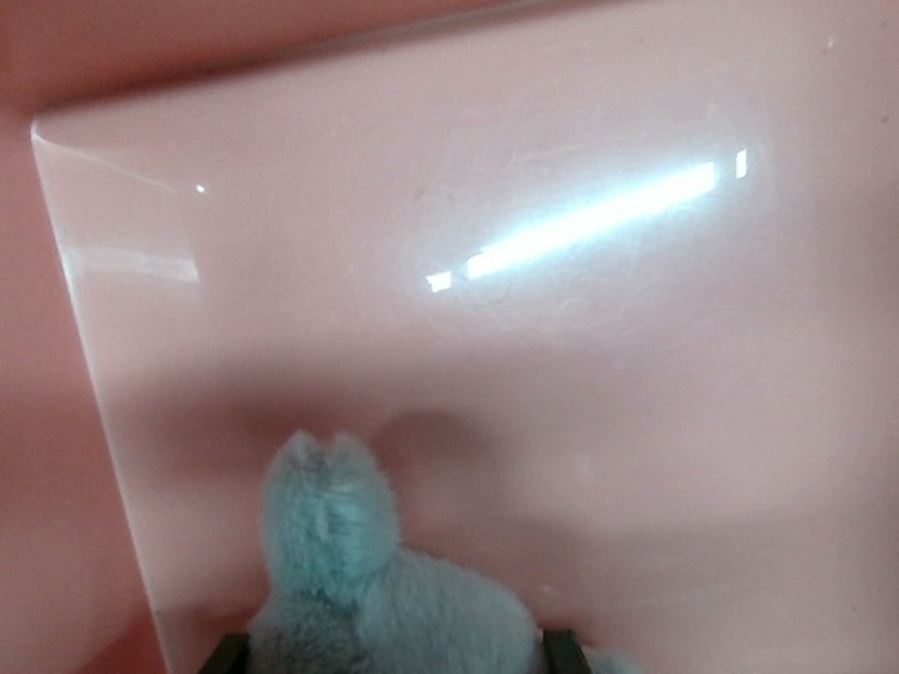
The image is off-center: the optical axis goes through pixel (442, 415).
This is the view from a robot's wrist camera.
1. vector from the fingertips to the grey furry plush toy, camera axes (x right, y down, z forward), in centimeters?
-0.1, -1.8, -2.9
